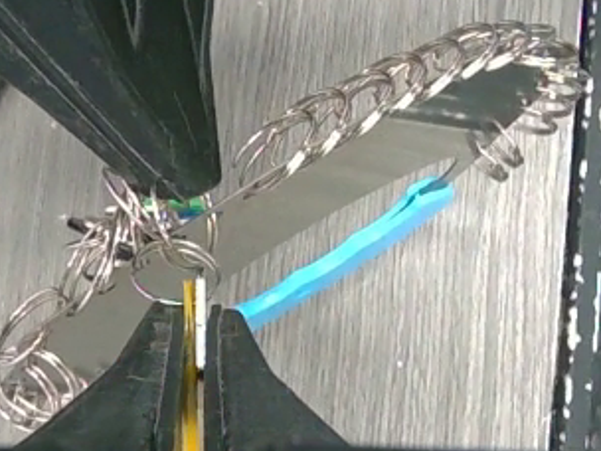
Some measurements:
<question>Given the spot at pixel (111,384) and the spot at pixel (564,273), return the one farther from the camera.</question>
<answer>The spot at pixel (564,273).</answer>
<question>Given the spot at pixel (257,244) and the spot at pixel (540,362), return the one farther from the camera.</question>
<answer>The spot at pixel (540,362).</answer>
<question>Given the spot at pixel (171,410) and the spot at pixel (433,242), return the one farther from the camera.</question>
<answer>The spot at pixel (433,242).</answer>
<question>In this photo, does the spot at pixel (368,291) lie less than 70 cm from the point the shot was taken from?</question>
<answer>Yes.</answer>
